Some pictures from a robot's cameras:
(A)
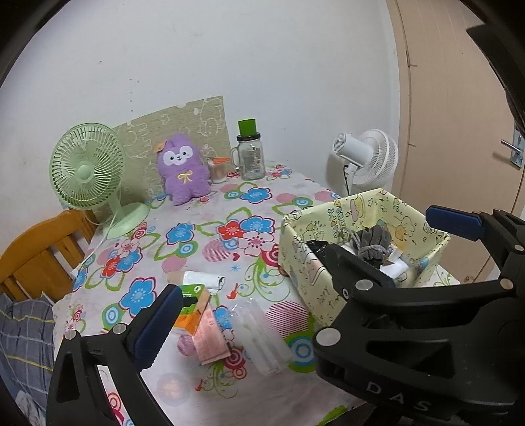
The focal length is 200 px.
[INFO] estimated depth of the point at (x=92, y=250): 416 millimeters
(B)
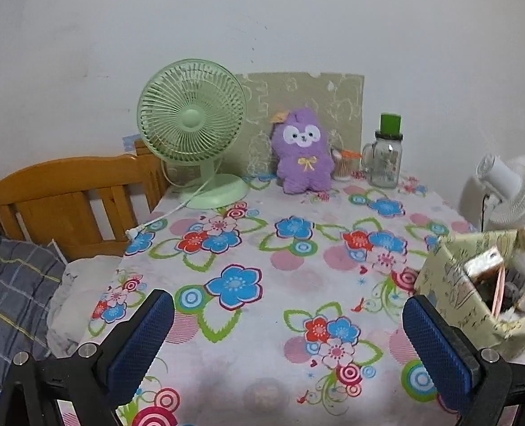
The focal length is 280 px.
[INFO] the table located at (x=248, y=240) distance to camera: 492 millimeters
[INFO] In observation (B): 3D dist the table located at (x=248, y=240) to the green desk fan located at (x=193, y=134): 224 millimeters
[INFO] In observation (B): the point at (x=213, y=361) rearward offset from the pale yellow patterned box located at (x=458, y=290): 54 millimeters
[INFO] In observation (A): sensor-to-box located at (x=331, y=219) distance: 283 millimeters
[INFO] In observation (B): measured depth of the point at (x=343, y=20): 575 millimeters
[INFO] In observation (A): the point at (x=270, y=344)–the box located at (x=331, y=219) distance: 189 millimeters
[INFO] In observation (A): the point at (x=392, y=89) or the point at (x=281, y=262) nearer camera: the point at (x=281, y=262)
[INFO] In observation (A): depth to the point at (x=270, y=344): 212 millimeters
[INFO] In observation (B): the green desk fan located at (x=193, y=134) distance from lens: 496 millimeters
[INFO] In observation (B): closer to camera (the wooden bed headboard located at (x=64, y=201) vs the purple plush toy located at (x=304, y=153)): the purple plush toy
